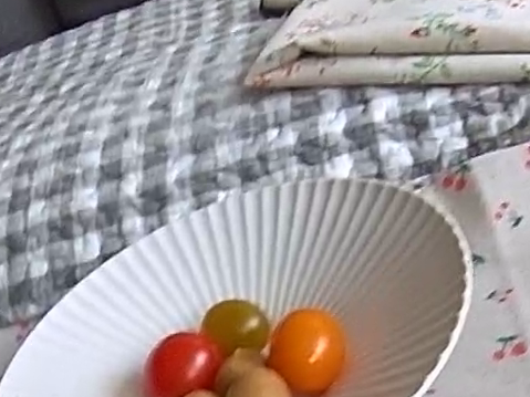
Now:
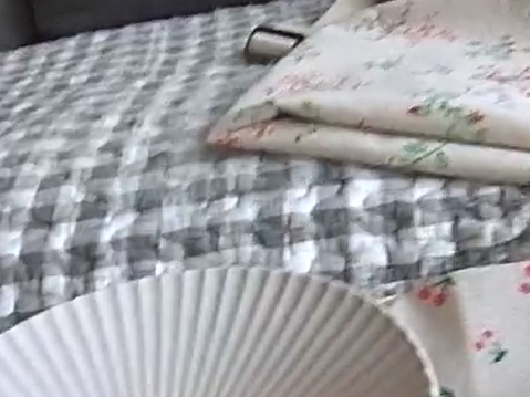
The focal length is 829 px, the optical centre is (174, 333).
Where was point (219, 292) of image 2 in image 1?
[276, 205]
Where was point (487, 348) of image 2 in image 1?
[505, 217]
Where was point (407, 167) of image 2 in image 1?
[418, 81]
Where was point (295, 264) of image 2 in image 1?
[336, 173]
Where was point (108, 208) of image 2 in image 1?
[168, 154]
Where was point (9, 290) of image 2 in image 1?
[93, 236]
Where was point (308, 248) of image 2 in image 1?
[344, 160]
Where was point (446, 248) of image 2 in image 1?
[460, 142]
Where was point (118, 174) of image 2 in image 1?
[171, 125]
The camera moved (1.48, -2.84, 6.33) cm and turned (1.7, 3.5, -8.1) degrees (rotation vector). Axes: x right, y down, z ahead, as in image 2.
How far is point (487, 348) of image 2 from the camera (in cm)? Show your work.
Match in image 1: (505, 217)
Lens distortion: too large to triangulate
Depth ≈ 30.9 cm
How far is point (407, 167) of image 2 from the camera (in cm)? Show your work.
Match in image 1: (418, 81)
Lens distortion: too large to triangulate
Depth ≈ 37.7 cm
